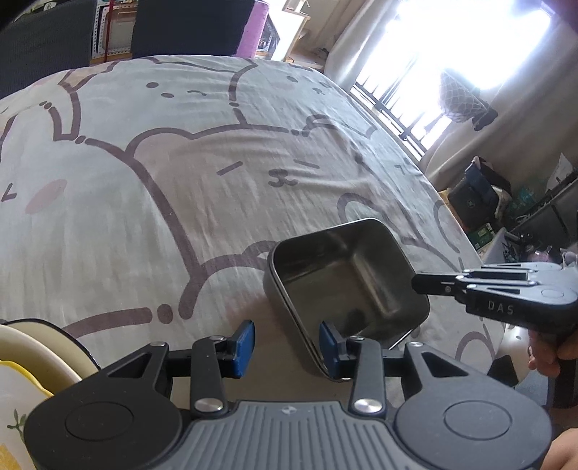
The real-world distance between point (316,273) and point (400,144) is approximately 246 cm.
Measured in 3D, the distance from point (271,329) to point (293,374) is 4 cm.
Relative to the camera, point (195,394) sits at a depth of 6 cm.
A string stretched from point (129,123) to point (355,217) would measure 30 cm.
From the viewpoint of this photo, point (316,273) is 23 cm away.
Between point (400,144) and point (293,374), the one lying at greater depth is point (400,144).
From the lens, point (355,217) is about 31 cm away.
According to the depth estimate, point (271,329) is 21 cm from the camera.
